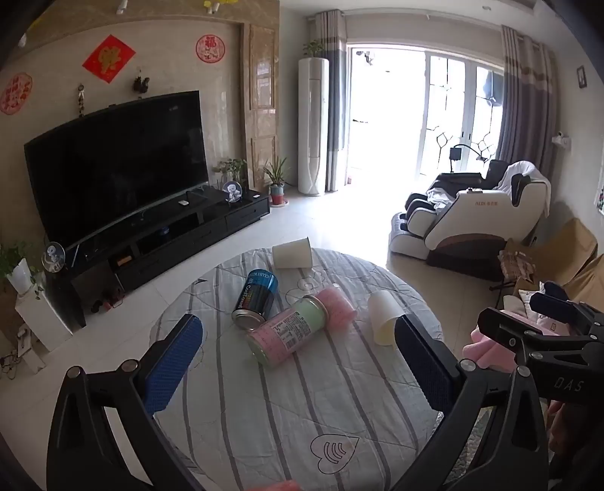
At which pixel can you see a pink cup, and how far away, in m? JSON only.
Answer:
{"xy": [338, 306], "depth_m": 0.394}

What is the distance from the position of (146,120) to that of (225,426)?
5.888 ft

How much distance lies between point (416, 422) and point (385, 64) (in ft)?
11.762

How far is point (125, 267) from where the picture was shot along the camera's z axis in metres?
1.290

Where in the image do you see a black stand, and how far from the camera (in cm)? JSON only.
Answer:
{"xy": [170, 234], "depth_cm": 160.6}

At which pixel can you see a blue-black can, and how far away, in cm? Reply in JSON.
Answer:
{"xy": [257, 296], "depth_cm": 40.4}

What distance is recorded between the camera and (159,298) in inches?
54.30

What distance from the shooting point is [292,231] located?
6.941 feet

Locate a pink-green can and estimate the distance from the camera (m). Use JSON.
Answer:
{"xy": [289, 332], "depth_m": 0.341}

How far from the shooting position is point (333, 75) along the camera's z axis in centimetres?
218.9

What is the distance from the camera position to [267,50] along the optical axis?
1743 millimetres

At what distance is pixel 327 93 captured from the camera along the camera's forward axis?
2.243 metres

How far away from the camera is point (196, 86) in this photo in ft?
4.984

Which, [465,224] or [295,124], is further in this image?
[295,124]

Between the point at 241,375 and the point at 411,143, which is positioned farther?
the point at 411,143

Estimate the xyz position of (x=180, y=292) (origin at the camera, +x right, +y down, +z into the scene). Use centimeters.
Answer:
(-80.0, 30.2, 144.3)

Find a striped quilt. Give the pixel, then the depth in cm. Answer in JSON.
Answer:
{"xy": [287, 396], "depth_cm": 30.1}

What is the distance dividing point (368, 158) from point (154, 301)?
3.276m

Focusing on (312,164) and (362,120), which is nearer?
(312,164)

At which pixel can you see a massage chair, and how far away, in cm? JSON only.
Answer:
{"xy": [475, 215], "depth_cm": 128.1}

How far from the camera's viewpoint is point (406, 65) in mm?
2056

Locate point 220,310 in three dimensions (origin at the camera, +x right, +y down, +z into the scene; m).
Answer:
(-0.154, 0.125, 0.442)

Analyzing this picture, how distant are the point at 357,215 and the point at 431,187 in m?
0.853
